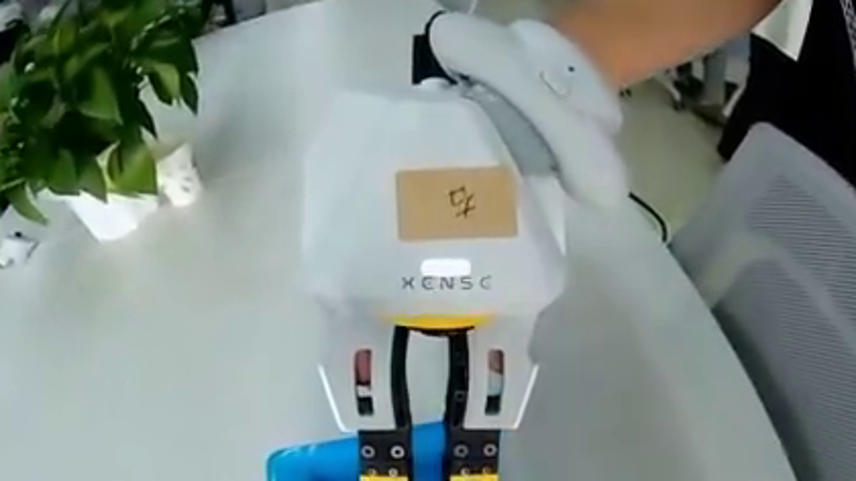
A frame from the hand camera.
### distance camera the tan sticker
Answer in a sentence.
By my estimate, the tan sticker is 9.0 cm from the camera.

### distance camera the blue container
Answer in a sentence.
By my estimate, the blue container is 26.0 cm from the camera.

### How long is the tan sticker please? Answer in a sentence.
In the real world, the longest dimension of the tan sticker is about 2.6 cm.

